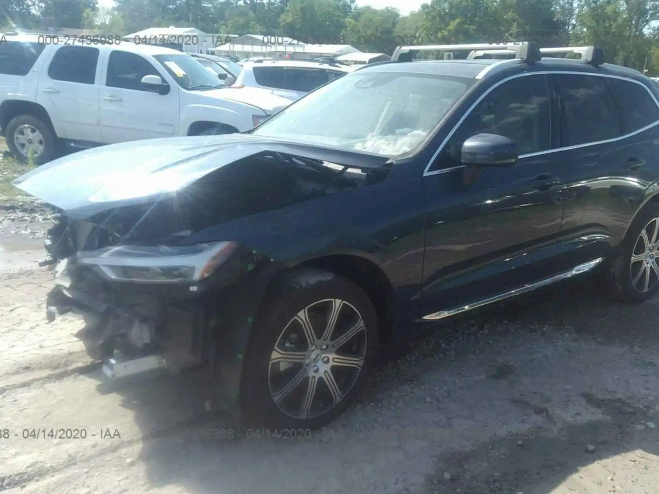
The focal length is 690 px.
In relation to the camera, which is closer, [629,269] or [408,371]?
[408,371]

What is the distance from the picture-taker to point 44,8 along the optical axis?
2162 inches

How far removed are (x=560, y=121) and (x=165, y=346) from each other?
310 cm

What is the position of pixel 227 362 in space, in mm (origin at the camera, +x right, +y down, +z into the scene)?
(-481, 548, 3250)

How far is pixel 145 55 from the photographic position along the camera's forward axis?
10035 mm

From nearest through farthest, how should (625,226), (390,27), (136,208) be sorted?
1. (136,208)
2. (625,226)
3. (390,27)

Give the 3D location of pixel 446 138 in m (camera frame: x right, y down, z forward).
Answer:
(0.69, -0.64, 4.05)

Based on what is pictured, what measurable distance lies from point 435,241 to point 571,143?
156 centimetres

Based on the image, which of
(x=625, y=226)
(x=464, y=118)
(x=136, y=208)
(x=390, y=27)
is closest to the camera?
(x=136, y=208)

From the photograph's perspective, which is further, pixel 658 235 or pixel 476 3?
pixel 476 3

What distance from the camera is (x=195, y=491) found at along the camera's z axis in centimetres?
315

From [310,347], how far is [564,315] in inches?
107

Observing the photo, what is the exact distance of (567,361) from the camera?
4.56 m

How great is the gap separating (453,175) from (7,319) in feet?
10.6

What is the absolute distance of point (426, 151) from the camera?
3.96m

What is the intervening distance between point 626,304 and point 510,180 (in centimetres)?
205

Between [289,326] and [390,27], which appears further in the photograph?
[390,27]

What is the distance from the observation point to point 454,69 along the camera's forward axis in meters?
4.54

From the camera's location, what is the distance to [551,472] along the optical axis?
333cm

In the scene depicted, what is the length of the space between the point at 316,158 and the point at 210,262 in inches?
37.6

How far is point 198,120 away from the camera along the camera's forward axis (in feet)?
31.2

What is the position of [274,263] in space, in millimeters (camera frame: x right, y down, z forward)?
(-262, 79, 3280)

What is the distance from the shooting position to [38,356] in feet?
14.3
